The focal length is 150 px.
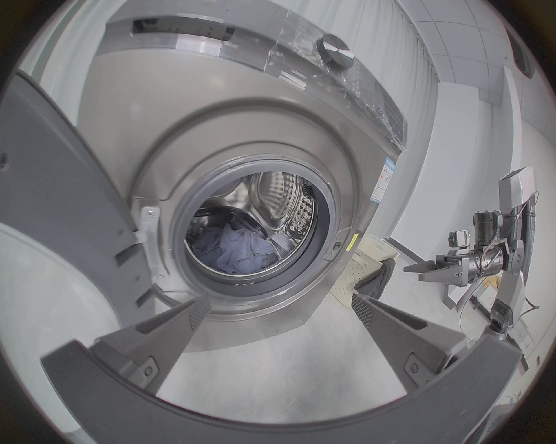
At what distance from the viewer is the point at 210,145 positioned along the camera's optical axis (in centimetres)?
15.5

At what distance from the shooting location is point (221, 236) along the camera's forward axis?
0.439 m

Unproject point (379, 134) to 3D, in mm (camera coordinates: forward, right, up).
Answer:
(232, 198, 171)

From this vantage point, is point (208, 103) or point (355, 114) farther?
point (355, 114)

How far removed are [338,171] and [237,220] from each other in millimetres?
394

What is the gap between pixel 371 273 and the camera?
2.029 feet

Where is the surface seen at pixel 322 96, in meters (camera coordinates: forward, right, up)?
(0.161, 0.061, 0.169)

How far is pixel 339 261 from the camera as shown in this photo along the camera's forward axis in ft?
1.303

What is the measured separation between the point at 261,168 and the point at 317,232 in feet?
0.722

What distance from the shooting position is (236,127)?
15.6 centimetres

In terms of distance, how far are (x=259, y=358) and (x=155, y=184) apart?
619 mm

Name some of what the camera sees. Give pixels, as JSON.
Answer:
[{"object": "open door", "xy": [51, 191]}]

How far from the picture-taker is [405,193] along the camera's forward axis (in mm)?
1655

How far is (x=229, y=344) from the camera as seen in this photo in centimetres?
41.0

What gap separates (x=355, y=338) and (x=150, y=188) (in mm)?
919

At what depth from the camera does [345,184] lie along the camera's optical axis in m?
0.273

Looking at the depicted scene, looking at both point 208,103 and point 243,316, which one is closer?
point 208,103

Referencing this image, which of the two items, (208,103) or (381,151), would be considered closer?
(208,103)
